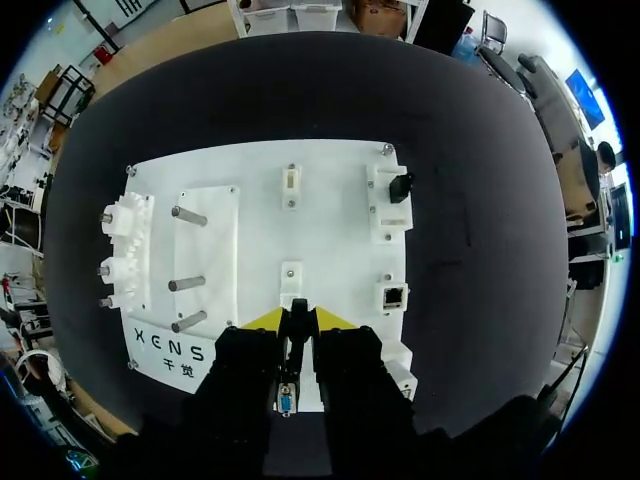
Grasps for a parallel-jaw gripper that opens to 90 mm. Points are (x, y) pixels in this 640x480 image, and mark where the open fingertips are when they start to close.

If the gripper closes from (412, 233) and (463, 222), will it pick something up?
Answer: No

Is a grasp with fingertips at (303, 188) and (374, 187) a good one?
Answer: No

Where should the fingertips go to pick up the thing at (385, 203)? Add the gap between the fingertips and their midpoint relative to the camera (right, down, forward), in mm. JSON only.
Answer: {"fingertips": [[360, 169], [423, 216]], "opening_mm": 58, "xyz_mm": [62, -30, 144]}

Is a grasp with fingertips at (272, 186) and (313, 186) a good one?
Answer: Yes

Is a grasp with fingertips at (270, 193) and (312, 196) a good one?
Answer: Yes

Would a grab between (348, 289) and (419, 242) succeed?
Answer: No

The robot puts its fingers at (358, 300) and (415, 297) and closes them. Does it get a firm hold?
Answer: Yes

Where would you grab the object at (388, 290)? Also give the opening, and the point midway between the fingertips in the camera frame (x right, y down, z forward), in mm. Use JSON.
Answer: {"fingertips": [[374, 322], [400, 267]], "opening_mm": 49, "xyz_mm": [63, 49, 155]}

